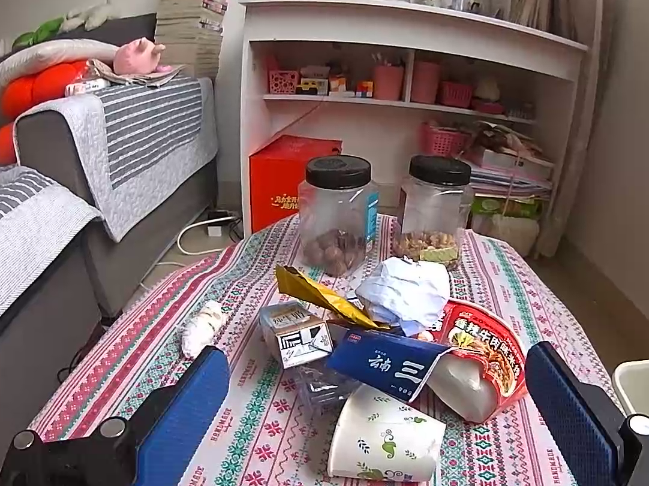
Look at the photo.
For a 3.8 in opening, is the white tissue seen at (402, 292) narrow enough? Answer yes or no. Yes
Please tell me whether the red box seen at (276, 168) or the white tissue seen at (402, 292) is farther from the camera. The red box
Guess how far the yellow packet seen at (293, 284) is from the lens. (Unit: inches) 14 in
